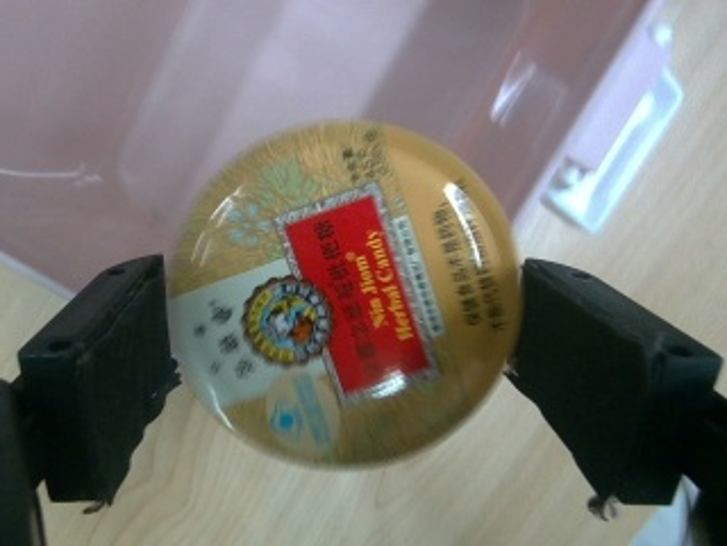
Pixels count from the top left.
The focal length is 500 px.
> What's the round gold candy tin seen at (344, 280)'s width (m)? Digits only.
0.066
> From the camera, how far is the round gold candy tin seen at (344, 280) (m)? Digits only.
0.092
